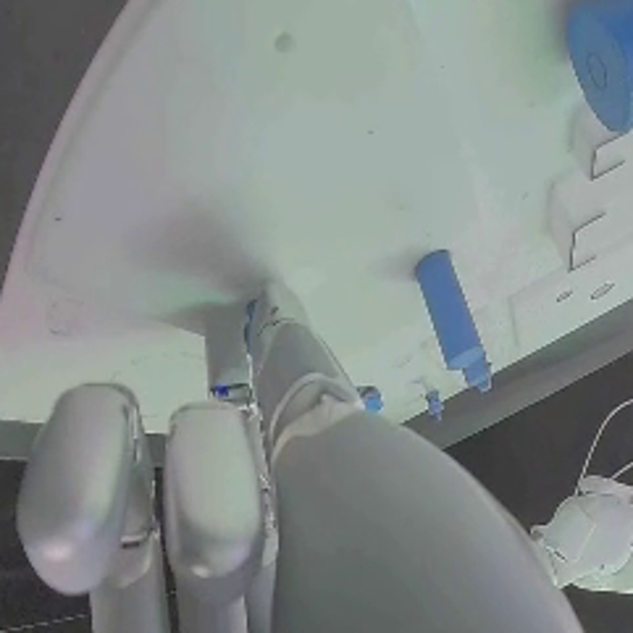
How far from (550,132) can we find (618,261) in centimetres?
16.0

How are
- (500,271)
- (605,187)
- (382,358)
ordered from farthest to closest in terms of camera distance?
(382,358)
(500,271)
(605,187)

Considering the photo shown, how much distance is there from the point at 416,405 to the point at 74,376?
0.32 metres

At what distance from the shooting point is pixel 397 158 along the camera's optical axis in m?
0.12

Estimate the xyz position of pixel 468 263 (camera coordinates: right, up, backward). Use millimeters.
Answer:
(78, 25, -175)

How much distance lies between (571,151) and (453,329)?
8.6cm

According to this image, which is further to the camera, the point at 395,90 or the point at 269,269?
the point at 269,269

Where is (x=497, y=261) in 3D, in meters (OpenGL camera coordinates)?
(0.097, 0.028, -0.178)

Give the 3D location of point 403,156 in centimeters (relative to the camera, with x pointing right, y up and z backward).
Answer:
(2.8, 4.4, -11.6)

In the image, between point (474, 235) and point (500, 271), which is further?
point (500, 271)

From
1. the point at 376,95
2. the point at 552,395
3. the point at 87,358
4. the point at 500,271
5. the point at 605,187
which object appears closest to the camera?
the point at 376,95

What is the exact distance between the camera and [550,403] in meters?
0.64

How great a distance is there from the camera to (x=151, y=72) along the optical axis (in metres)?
0.07

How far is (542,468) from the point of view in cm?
60.9

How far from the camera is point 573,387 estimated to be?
619 millimetres

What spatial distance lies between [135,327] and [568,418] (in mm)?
780

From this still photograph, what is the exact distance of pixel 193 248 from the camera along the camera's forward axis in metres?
0.12

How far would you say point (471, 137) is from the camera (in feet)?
0.38

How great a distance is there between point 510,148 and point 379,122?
0.06 m

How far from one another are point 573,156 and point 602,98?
51 millimetres

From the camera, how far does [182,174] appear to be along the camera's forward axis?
98 millimetres

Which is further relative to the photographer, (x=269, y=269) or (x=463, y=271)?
(x=463, y=271)

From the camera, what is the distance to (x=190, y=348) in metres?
0.17
